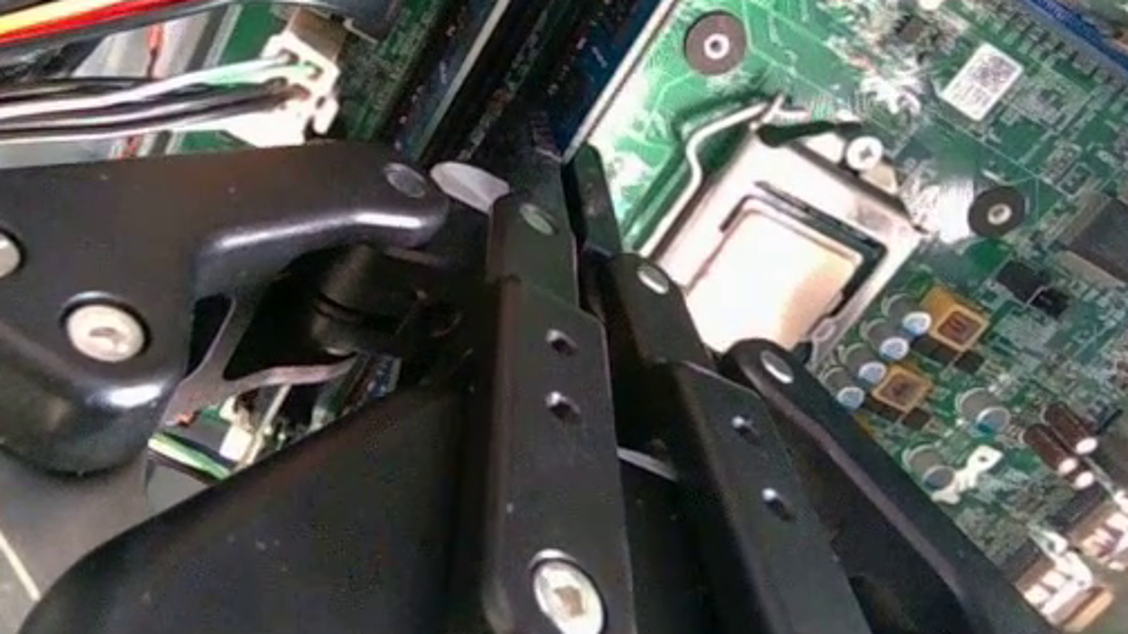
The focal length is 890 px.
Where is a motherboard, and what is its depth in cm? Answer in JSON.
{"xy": [882, 113], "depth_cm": 17.5}
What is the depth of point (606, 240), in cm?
13.9
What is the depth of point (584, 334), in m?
0.100
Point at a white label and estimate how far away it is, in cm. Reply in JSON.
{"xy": [987, 77], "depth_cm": 17.3}
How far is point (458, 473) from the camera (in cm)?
8.1
